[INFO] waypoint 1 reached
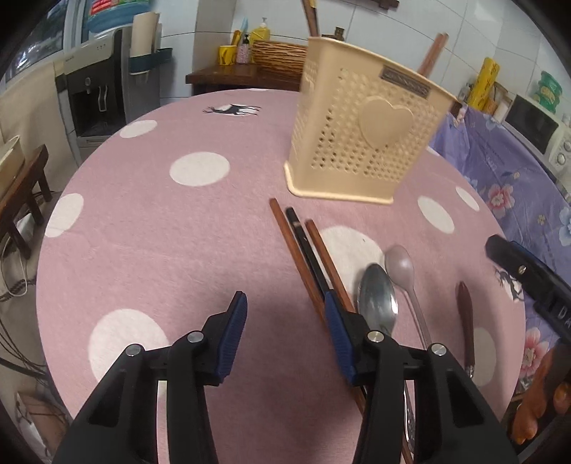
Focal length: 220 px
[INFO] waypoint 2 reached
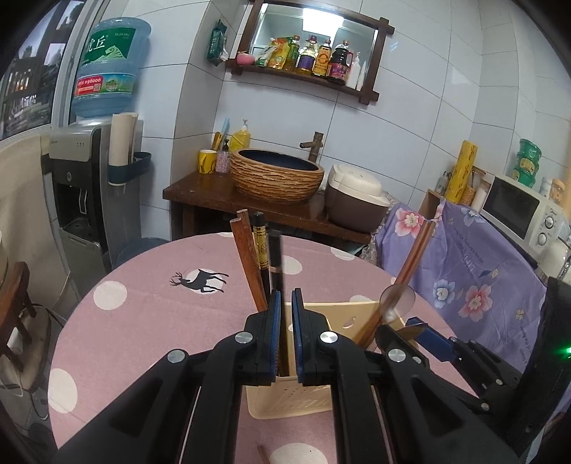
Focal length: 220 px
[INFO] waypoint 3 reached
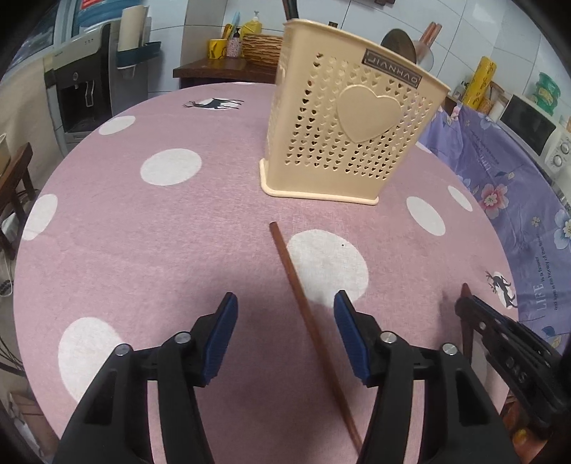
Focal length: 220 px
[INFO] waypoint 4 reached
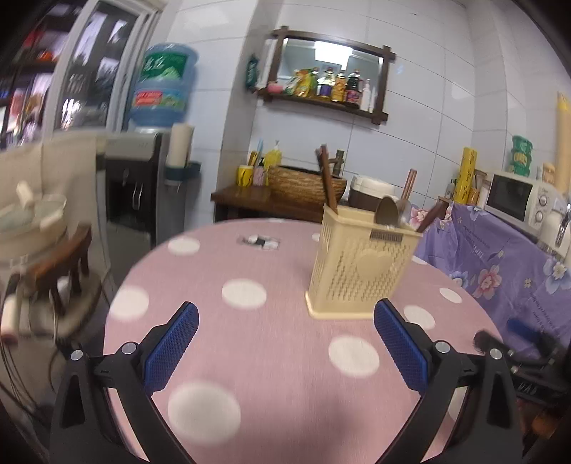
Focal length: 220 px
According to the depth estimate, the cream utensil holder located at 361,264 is 0.277 m from the camera.
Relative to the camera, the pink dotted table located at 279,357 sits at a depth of 0.232 m.
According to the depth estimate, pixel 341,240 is 0.259 m from the camera.
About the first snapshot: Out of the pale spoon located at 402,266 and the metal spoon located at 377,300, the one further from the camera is the pale spoon.
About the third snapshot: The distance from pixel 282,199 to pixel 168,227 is 0.106 m.
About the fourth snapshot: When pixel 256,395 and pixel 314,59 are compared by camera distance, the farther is pixel 314,59.
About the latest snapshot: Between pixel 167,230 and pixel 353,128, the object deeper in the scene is pixel 353,128.
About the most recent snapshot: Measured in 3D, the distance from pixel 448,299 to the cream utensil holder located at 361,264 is 0.335 m.
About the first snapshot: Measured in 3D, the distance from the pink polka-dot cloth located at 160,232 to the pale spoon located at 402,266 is 0.214 m.
